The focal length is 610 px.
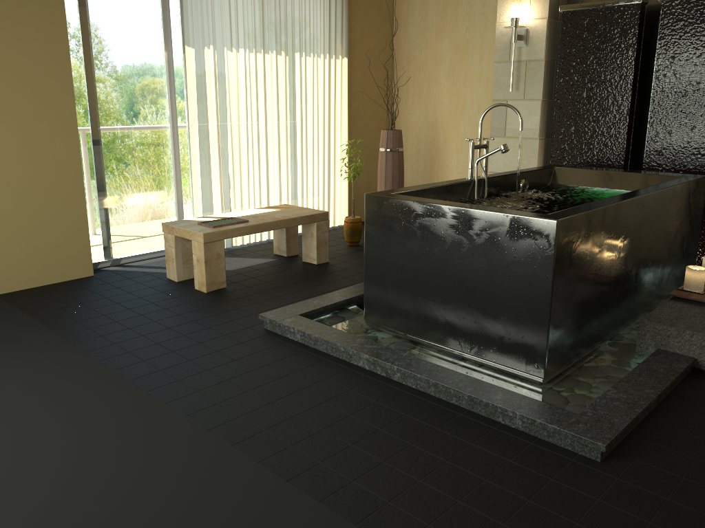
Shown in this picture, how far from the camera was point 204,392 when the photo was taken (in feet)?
8.61

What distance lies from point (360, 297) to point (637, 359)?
1548 millimetres

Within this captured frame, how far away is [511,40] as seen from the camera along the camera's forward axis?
192 inches

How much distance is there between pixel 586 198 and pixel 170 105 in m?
3.15

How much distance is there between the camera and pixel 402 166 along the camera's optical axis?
5.45 meters

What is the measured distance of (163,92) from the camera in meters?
4.73

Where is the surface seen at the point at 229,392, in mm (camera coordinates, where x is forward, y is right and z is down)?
(2629, -529, 593)

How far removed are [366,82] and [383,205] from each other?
3313 millimetres

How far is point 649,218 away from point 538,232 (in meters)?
1.10

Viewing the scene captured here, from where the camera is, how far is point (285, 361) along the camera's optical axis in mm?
2942

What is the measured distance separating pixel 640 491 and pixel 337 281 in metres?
2.58

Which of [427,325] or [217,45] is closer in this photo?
[427,325]

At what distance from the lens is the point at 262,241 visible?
17.9 feet

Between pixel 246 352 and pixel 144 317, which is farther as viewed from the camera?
pixel 144 317

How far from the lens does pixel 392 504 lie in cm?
190

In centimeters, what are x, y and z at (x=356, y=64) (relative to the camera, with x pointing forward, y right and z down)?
(594, 4, -185)

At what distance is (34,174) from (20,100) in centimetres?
47

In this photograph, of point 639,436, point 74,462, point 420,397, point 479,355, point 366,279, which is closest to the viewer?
point 74,462

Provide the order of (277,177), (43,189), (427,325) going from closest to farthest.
(427,325) < (43,189) < (277,177)

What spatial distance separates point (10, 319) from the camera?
3.51 m

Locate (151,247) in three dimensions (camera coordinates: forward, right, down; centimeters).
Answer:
(487, -161, -6)

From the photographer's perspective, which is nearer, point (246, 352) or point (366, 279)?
point (246, 352)

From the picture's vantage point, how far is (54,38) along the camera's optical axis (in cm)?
394
